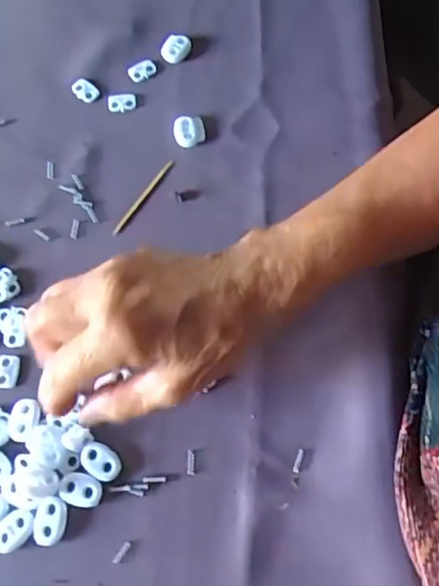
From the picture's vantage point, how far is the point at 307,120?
40.0 cm

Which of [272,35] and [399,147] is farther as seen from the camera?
[272,35]

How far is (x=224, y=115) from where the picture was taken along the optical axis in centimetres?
40.5

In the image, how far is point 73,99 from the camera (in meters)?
0.42

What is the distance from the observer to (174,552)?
332mm

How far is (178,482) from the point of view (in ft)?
1.12

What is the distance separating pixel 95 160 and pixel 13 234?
0.07 meters

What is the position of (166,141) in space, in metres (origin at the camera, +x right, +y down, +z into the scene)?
(-0.035, -0.100, 0.399)

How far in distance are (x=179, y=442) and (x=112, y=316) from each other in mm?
106

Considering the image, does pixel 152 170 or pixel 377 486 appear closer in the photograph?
pixel 377 486

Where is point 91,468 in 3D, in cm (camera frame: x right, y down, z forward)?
(-6.7, 9.0, 34.1)

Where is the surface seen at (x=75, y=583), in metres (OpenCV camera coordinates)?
(-0.071, 0.142, 0.330)

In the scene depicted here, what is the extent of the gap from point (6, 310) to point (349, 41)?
0.29 meters

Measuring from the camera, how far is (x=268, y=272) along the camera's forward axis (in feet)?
0.94

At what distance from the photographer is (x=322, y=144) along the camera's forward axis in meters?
0.40

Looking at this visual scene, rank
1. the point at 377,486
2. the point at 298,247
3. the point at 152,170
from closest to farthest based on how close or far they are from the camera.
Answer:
the point at 298,247, the point at 377,486, the point at 152,170

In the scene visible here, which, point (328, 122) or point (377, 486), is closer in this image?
point (377, 486)

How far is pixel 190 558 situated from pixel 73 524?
0.204 ft

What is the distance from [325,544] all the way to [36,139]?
0.30 metres

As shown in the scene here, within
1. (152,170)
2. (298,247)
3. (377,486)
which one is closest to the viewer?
(298,247)

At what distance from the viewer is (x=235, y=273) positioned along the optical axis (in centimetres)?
28.9

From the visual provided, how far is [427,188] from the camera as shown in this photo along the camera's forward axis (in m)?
0.30

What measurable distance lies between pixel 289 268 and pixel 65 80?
23.7 cm
